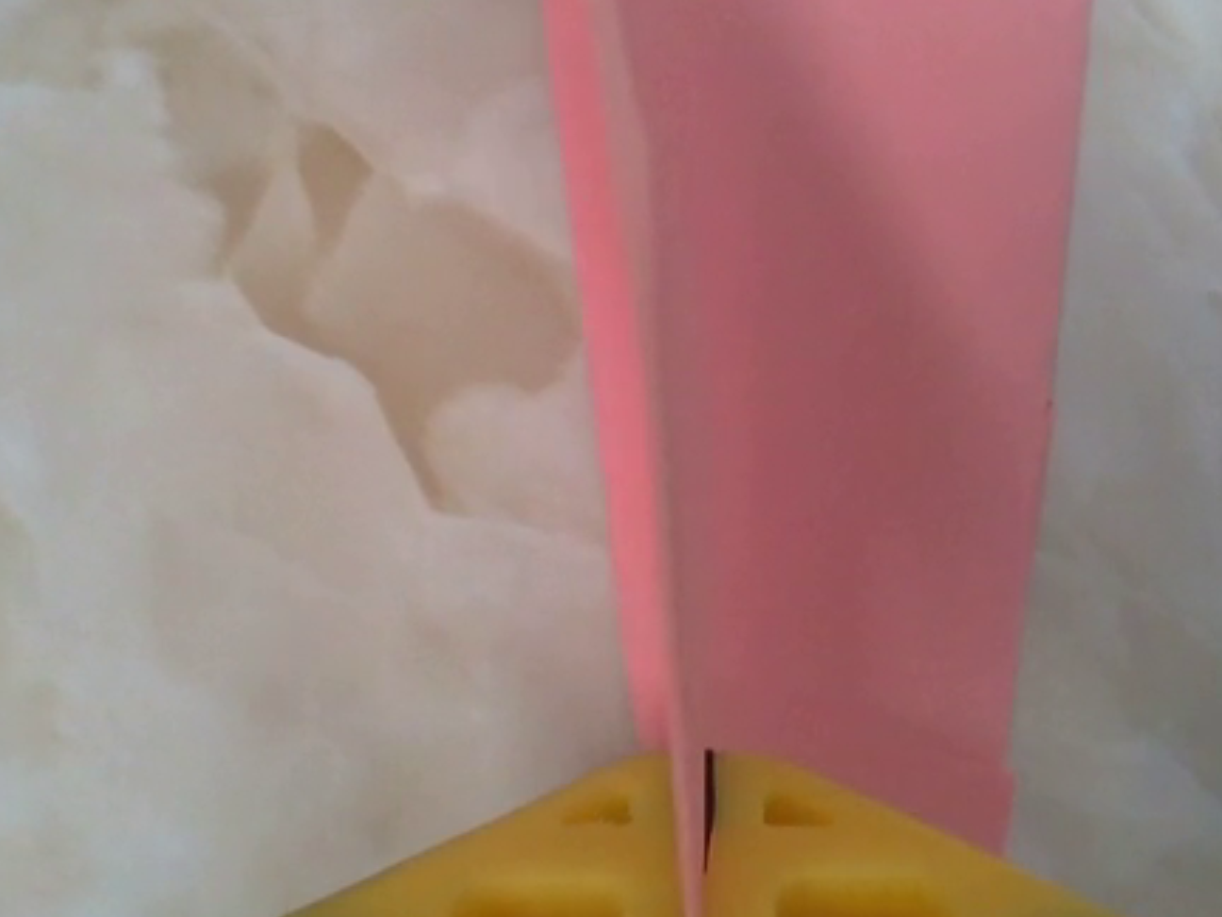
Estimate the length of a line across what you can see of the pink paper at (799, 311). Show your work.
Actual size ≈ 5.7 cm
Endpoints: (588, 336), (1058, 282)
Apparent size = √((1058 − 588)² + (336 − 282)²) = 473 px
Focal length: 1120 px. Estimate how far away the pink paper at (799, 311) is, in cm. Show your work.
Distance = focal length × actual size / apparent size = 1120 × 5.7 / 473 = 13.5 cm
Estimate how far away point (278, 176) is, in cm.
12.1
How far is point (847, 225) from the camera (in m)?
0.131
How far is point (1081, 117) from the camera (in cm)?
14.3
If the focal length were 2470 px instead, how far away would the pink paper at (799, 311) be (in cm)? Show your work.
Distance = focal length × actual size / apparent size = 2470 × 5.7 / 473 = 29.8 cm
